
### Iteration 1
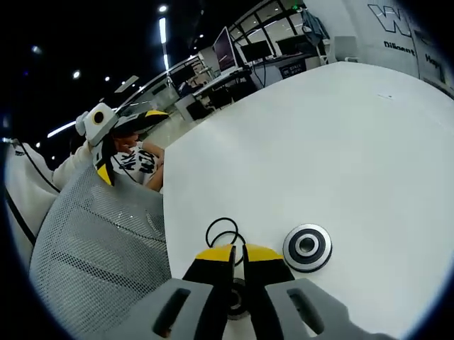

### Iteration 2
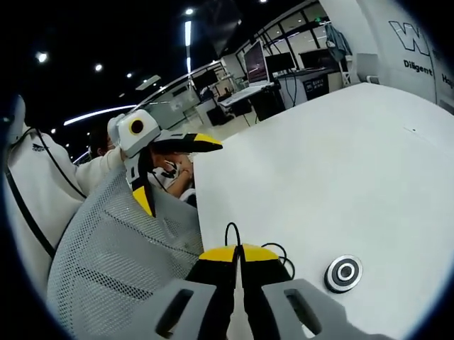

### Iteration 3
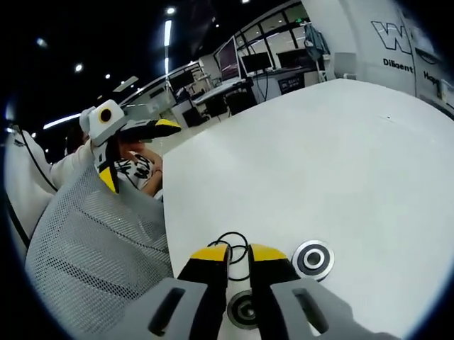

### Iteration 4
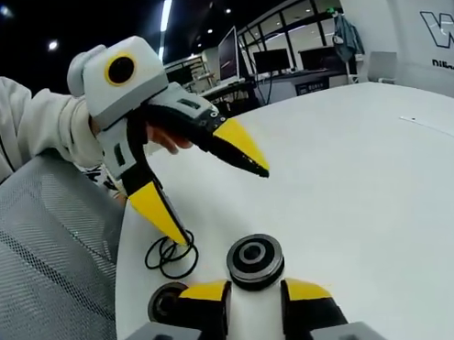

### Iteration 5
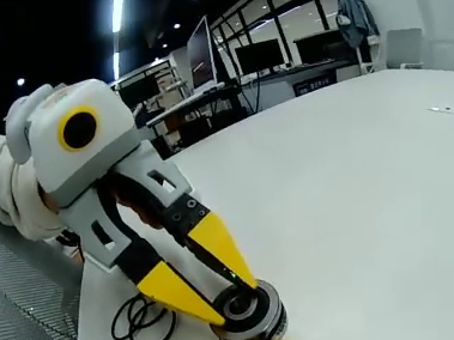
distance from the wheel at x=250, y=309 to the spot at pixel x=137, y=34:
5.080 m.
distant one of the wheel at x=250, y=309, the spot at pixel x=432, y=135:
The spot at pixel x=432, y=135.
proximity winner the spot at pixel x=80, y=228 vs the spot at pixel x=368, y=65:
The spot at pixel x=80, y=228.
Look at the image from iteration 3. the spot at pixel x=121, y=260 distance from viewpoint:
0.133 m.
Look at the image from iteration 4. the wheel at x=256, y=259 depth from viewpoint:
0.120 m.
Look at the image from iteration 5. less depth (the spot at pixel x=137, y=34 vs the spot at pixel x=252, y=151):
The spot at pixel x=252, y=151.
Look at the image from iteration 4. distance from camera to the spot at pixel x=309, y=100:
0.588 m.
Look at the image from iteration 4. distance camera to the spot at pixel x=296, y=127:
0.386 m.
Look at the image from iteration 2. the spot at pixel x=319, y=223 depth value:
0.171 m.
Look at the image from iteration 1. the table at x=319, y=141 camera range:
0.199 m.
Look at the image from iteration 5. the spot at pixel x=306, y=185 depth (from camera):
0.245 m.
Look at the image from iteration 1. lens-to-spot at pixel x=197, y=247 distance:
0.166 m.
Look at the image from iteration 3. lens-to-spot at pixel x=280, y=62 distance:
2.612 m.
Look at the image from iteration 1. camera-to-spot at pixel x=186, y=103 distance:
3.399 m.
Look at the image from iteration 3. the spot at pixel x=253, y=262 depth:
0.081 m.
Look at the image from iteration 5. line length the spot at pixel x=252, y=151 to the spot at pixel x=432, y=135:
0.270 m.
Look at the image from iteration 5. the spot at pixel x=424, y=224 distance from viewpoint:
0.134 m.
